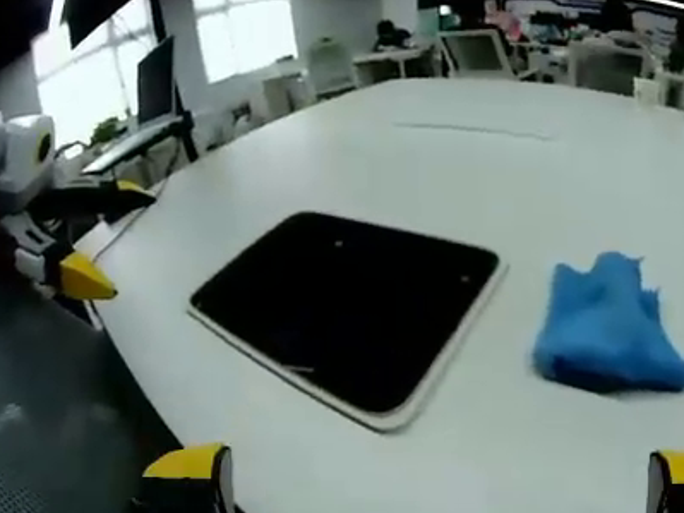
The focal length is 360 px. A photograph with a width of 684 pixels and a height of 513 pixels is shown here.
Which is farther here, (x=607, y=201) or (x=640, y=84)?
(x=640, y=84)

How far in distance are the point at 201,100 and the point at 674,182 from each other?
5094mm

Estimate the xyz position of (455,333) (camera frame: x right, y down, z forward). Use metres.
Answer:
(0.067, 0.046, 0.202)

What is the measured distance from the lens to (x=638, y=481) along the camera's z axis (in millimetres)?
99

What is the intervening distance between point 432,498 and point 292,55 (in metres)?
5.256

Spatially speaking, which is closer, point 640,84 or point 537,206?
point 537,206

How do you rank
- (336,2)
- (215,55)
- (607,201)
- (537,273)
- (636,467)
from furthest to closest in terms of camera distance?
(336,2)
(215,55)
(607,201)
(537,273)
(636,467)

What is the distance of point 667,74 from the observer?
169.7 centimetres

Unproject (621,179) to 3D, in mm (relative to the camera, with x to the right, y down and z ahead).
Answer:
(325, -104, 329)

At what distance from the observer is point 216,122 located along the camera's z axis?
457.6 centimetres

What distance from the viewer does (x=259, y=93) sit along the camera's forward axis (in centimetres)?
464.7

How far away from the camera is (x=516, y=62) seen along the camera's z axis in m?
1.894

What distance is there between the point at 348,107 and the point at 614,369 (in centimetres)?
89.5

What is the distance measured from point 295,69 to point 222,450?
4.995 m

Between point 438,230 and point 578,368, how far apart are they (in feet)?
0.597

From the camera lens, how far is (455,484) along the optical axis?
13.5 centimetres

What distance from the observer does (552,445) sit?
13.3 centimetres

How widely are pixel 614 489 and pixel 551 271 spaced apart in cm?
16.6

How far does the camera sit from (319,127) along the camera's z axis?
2.462 feet

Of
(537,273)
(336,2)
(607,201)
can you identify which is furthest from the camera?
(336,2)

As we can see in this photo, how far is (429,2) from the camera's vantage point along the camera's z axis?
341.2 cm

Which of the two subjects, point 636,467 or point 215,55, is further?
point 215,55

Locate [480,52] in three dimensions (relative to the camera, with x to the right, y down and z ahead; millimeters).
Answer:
(774, -1292, 1855)
